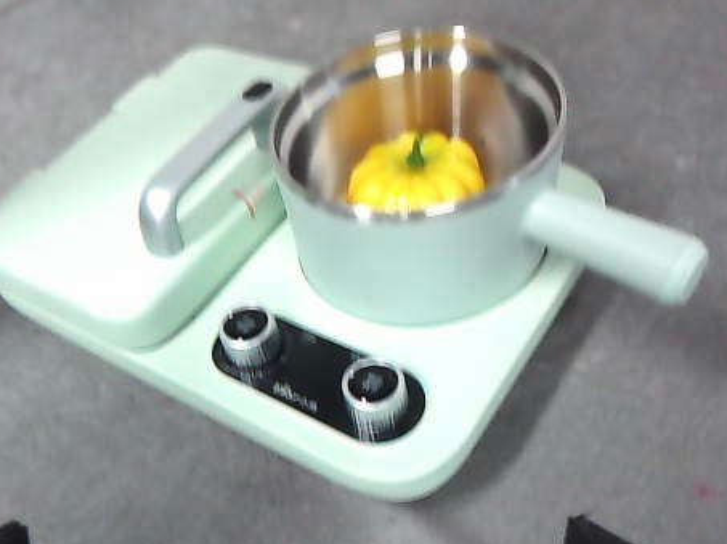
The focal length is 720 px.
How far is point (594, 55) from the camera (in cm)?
62.5
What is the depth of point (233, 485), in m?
0.44
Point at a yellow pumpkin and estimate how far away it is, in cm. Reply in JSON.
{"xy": [408, 172], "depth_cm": 41.7}
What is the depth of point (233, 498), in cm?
43.2
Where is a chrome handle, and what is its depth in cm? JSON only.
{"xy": [244, 114], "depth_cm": 44.5}
